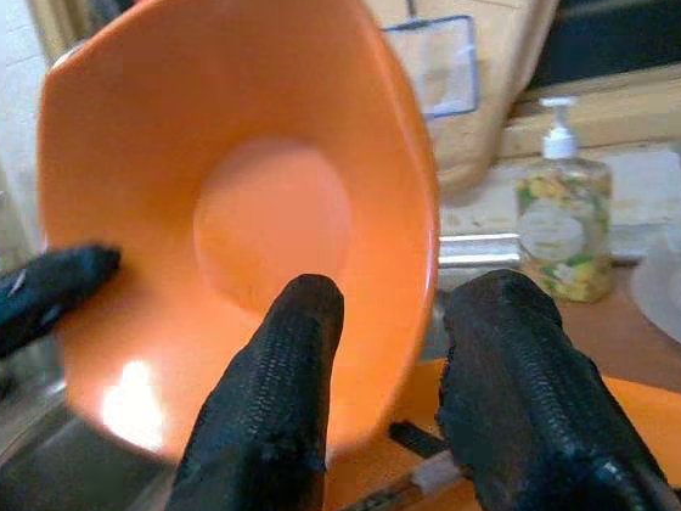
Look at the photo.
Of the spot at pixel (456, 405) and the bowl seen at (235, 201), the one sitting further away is the bowl seen at (235, 201).
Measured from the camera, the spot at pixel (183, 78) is 23.2 cm away.
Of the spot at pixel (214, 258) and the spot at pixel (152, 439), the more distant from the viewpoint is the spot at pixel (214, 258).
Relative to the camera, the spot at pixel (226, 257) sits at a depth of 26.3 cm.
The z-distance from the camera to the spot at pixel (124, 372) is 24.5 cm.
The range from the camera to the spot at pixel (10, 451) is 40.4 cm.
